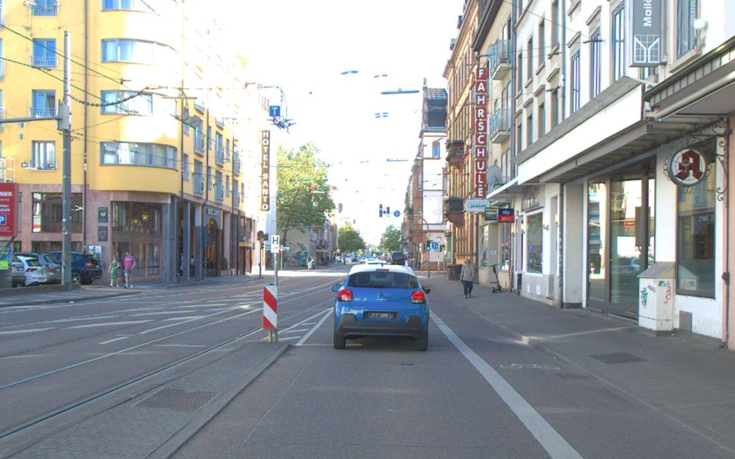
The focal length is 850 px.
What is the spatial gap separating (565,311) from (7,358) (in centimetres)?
1516

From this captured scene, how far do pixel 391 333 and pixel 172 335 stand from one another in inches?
223

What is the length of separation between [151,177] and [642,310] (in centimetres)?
3636

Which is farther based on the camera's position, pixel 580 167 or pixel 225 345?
pixel 580 167

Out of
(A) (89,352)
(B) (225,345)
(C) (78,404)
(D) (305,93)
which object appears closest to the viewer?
(C) (78,404)

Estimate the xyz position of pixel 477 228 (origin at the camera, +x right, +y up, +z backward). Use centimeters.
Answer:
(653, 3, -5014)

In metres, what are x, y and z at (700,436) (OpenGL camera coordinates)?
(3.02, -1.79, -7.53)

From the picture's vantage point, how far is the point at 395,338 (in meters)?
14.9

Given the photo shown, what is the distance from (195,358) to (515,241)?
2366 cm

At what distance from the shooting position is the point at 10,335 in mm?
17871

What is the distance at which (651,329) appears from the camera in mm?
16216

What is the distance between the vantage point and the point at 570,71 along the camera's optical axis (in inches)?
1002

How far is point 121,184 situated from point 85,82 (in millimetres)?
5836

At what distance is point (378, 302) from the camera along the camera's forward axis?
14.4 metres

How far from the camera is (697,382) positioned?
1031 cm

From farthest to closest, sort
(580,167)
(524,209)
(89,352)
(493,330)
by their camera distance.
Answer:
(524,209) → (580,167) → (493,330) → (89,352)

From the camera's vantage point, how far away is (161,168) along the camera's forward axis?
160 ft

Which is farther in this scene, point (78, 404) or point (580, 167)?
point (580, 167)

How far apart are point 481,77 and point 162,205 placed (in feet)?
83.5

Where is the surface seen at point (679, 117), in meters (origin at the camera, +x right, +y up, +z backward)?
(5.17, 1.77, -13.94)

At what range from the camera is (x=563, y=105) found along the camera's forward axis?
25925 mm

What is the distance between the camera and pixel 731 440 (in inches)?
286
